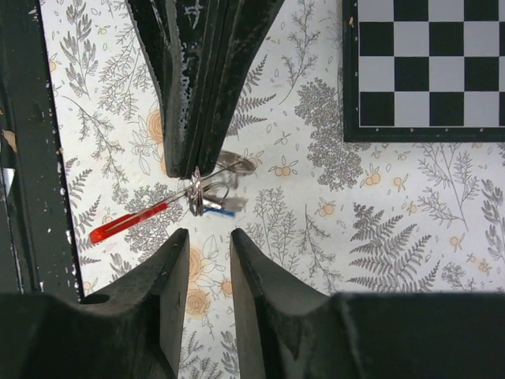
Would a 10cm advance along the gripper axis leave the fingertips short of the level of the black rail at (23, 158)? Return a boolean. Answer: true
Judging by the picture, is the chessboard at (449, 71) right of the gripper or left of it? Answer: right
Which way, left or right, should the chessboard at (449, 71) be dragged across the image to reach the black rail at (23, 158)? Answer: left
with the black rail at (23, 158) as reference, is the chessboard at (449, 71) up or down in the image Answer: up
